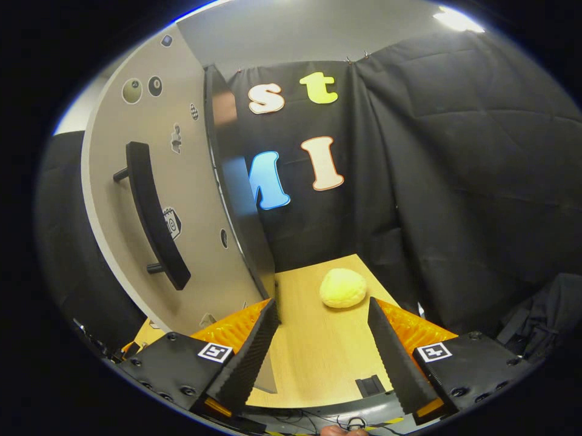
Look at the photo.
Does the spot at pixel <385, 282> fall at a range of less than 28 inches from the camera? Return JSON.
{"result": false}
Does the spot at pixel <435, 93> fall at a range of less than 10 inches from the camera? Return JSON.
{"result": false}
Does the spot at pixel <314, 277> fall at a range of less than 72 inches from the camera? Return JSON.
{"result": true}
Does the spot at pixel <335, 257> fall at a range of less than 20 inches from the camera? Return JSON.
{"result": false}
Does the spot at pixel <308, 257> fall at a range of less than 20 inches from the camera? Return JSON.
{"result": false}
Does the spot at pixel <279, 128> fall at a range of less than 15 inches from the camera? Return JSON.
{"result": false}
